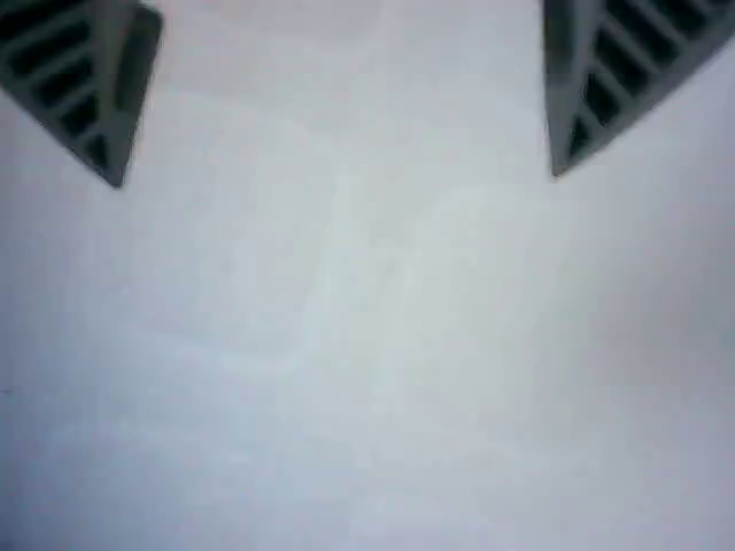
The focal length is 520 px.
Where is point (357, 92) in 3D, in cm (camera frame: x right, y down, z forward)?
(-0.5, -8.9, 25.2)

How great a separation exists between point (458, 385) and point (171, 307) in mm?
134

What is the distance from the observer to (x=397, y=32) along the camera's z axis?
0.257 metres

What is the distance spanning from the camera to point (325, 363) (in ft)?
0.762

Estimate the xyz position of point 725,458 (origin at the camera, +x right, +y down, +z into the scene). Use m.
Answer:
(0.162, 0.083, 0.234)

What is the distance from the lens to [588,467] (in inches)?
9.07

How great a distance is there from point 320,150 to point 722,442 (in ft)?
0.747

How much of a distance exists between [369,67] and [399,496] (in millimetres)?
200

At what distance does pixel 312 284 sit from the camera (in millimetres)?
237

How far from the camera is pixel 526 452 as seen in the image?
23.0cm

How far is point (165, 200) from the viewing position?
240 mm

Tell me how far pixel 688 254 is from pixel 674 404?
0.071m

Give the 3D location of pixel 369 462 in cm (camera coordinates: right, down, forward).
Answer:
(0.1, 8.2, 22.7)

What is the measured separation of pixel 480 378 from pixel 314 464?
0.083m

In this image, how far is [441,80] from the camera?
10.01 inches

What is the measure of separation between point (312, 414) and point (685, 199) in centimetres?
20.3

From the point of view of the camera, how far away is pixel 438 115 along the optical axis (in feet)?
0.826

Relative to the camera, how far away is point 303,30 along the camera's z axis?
25.5 centimetres
